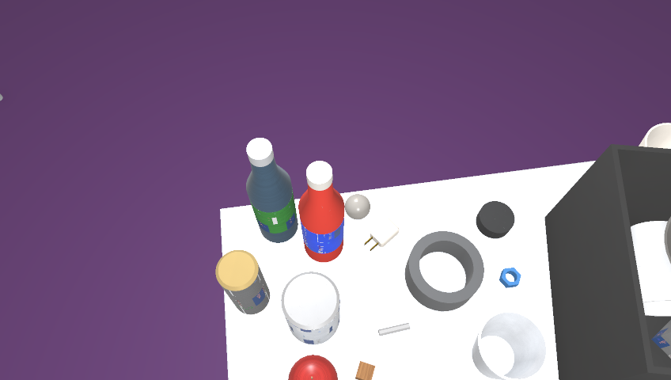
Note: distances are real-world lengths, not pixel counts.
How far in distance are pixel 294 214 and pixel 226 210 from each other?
13.2 cm

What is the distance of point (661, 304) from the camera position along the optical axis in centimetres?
68.2

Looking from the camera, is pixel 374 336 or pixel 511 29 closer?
pixel 374 336

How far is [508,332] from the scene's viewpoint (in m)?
0.71

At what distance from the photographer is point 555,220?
76.8 cm

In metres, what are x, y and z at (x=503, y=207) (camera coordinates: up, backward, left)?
(-0.027, -0.796, -0.259)

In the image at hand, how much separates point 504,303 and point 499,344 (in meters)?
0.06

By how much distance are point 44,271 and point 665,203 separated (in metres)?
1.71

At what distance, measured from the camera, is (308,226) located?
66.7cm

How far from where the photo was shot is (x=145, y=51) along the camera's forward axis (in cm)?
207.3

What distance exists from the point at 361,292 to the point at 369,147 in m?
1.16

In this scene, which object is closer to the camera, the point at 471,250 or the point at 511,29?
the point at 471,250

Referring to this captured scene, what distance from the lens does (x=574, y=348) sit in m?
0.67

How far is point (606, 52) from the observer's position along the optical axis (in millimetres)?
2067

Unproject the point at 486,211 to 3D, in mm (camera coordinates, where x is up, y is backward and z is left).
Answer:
(-33, -794, -231)

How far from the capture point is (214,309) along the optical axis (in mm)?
1614

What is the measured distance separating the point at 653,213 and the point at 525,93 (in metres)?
1.32

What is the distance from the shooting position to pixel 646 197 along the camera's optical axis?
71.2 cm

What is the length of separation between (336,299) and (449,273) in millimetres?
212

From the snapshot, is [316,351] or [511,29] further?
[511,29]

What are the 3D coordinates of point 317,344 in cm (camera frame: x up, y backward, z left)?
(-21.8, -72.8, 2.5)
